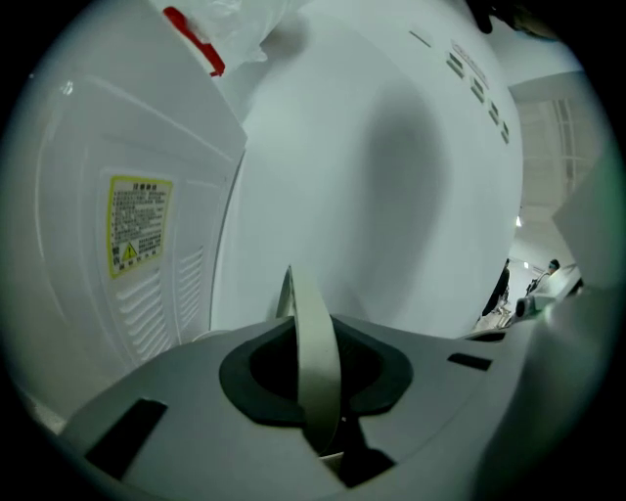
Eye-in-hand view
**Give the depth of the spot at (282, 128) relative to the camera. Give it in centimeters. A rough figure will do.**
Approx. 19 centimetres.

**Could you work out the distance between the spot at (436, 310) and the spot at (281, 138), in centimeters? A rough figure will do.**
Approx. 58 centimetres.

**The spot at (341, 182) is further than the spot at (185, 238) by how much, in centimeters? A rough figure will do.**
Approx. 9 centimetres.

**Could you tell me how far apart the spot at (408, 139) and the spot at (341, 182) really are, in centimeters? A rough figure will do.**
Approx. 17 centimetres.

